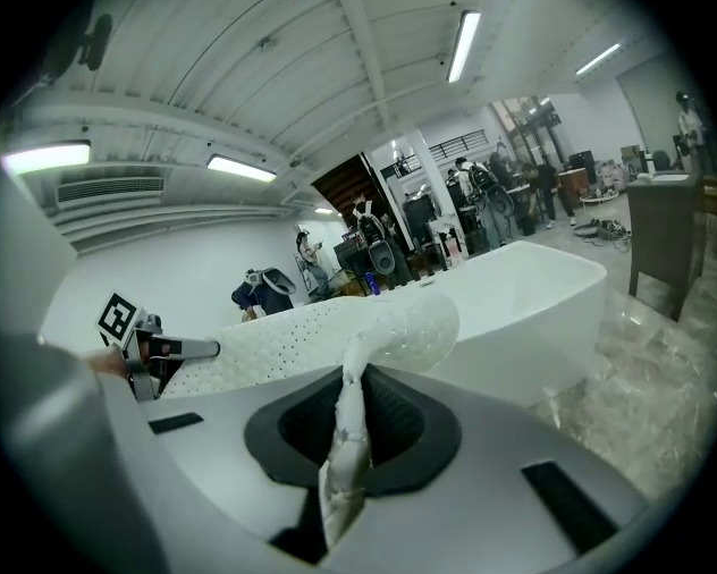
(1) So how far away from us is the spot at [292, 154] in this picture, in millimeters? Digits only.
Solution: 2115
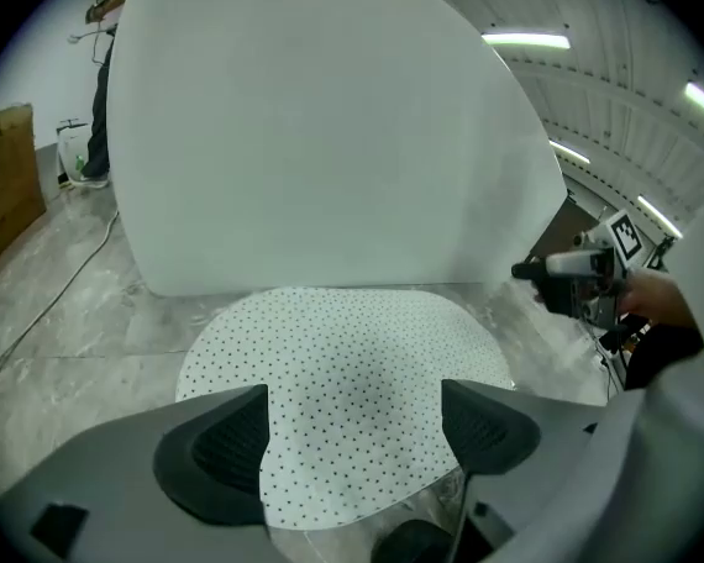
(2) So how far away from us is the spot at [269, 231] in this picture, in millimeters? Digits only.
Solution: 280
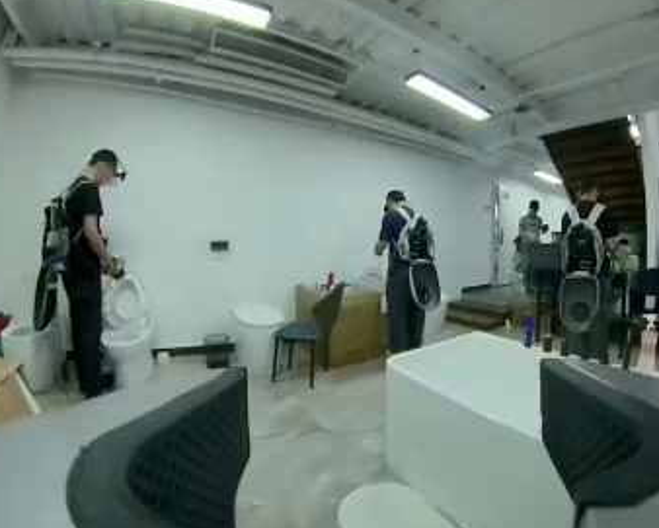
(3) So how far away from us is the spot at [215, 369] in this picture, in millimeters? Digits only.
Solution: 2552
